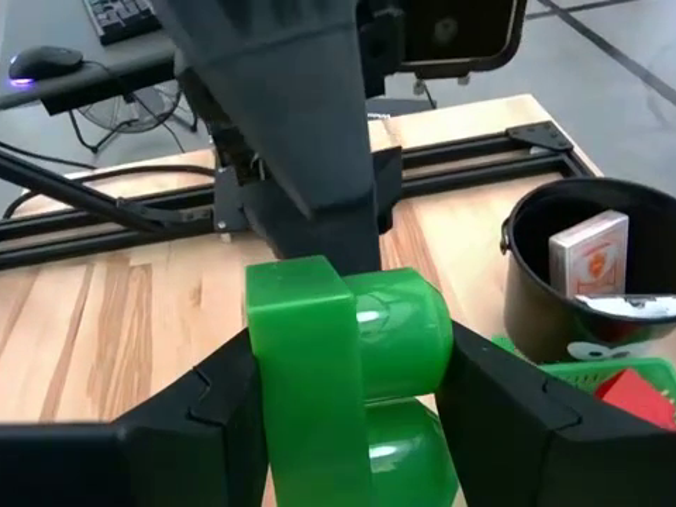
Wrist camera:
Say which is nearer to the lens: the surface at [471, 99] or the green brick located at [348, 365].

the green brick located at [348, 365]

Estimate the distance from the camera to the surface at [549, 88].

229.9 centimeters

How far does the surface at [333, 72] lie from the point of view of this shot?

8.2 centimeters

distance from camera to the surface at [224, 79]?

8.3 centimeters

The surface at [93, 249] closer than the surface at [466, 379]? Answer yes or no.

no

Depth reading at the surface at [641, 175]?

183.1 centimeters

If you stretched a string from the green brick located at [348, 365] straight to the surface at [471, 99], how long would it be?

242.9 centimeters

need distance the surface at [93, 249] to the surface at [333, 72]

55.5 centimeters

